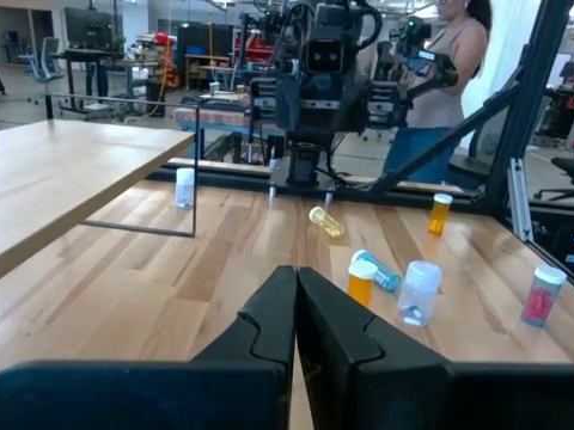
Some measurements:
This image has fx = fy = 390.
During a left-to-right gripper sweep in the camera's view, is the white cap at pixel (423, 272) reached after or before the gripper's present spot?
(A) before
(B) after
B
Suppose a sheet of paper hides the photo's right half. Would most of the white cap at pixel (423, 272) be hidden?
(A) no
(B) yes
B
